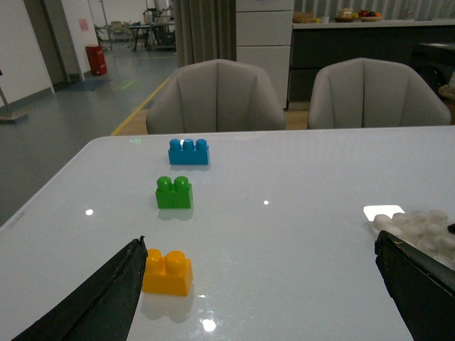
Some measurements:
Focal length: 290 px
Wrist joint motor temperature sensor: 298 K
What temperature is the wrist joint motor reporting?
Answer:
The wrist joint motor is reporting 298 K.
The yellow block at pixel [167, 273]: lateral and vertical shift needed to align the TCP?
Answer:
left: 3.4in, down: 8.8in
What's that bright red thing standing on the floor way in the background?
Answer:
A red box-like object
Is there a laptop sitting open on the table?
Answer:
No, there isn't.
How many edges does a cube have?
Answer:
A cube has 12 edges.
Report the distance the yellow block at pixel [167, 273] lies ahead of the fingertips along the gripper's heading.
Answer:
6.9in
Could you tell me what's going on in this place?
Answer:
A glossy white table holds a few colorful toy building bricks, with a pale, lumpy object off to the right and dark gripper fingers at the edges of the view. Two padded chairs are pulled up at the far side. Behind them is an open room with a counter, cabinets and a grey floor.
